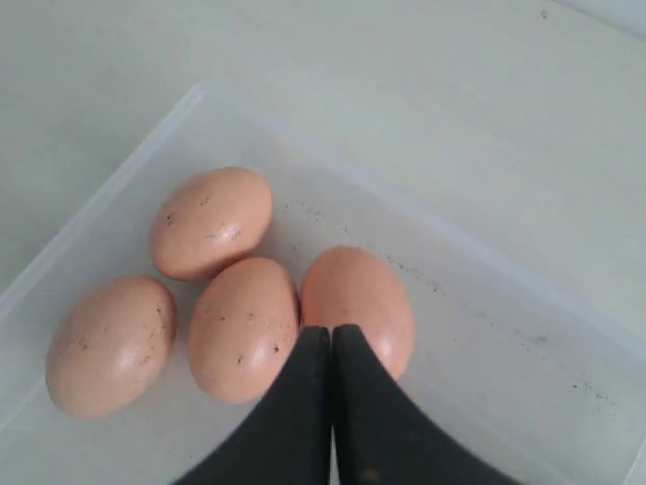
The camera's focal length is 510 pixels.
Input: what depth is the spot at pixel (92, 366) at
I need it in m. No need to be exact.
Output: 0.19 m
Input: depth of the spot at pixel (387, 49)
I need it in m. No need to be exact.
Output: 0.28 m
Input: What's the camera depth reading for the spot at pixel (434, 289)? I need it in m. No need to be exact.
Output: 0.23 m
Input: What's the distance between the spot at pixel (447, 56) and the spot at pixel (92, 366)? I need it in m. No need to be exact.
Output: 0.22 m
Input: closer to camera: the spot at pixel (447, 56) or the spot at pixel (500, 362)?
Output: the spot at pixel (500, 362)
Input: How far apart, point to point, are the spot at pixel (400, 289) and the spot at pixel (500, 362)? I need it in m. No need to be exact.
Output: 0.07 m
Input: Given the spot at pixel (328, 176) and the spot at pixel (400, 289), return the one closer to the camera.
Output: the spot at pixel (400, 289)
Input: Give me the direct distance from the spot at pixel (434, 289) to the spot at pixel (387, 49). I need it in m. No need to be exact.
Output: 0.13 m
